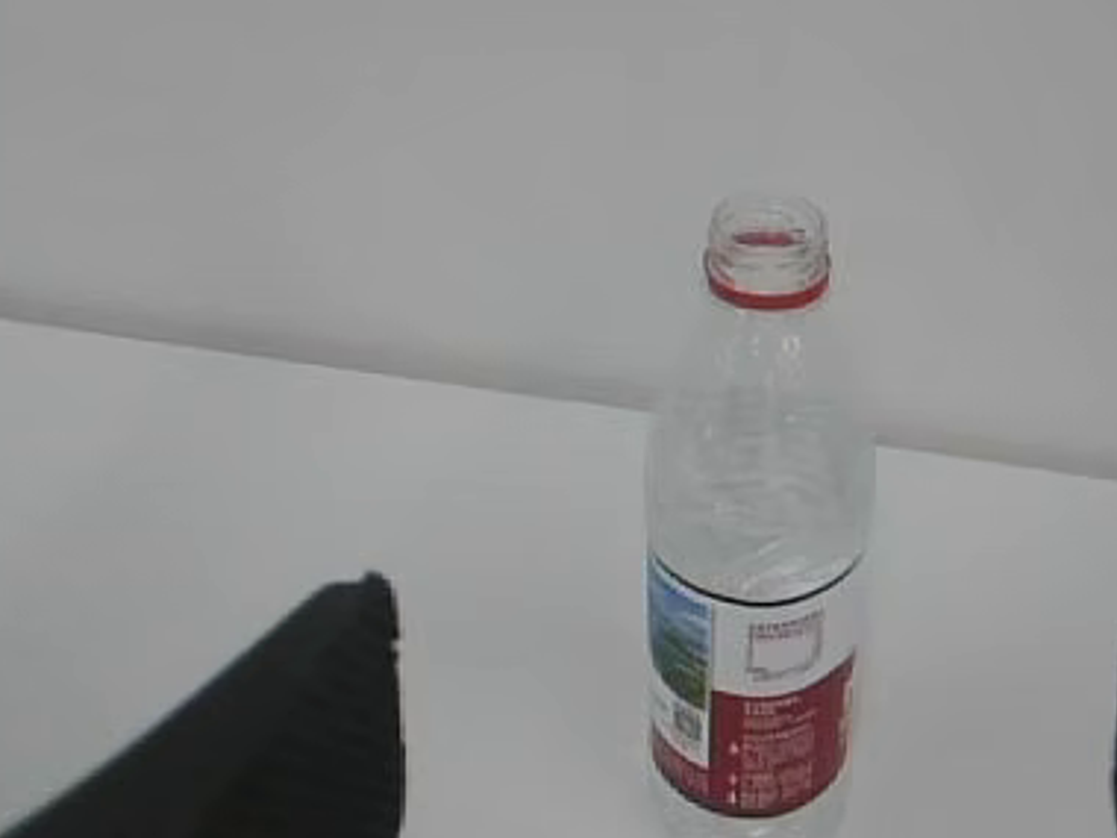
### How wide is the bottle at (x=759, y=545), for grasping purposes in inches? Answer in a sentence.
It measures about 2.4 inches.

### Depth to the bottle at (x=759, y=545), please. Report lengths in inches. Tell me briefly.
Close to 14.9 inches.

